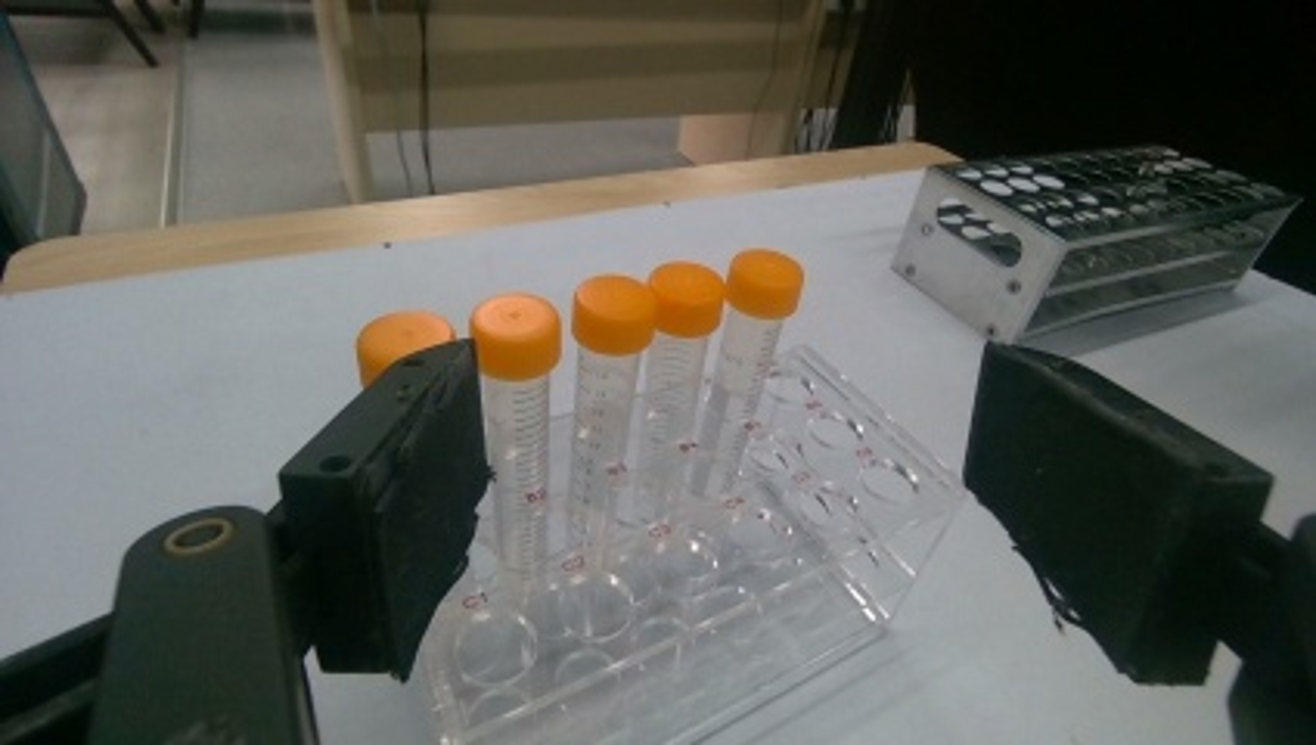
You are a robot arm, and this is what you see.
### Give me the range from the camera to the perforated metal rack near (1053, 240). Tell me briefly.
352 millimetres or so.

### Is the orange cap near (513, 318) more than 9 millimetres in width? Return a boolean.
true

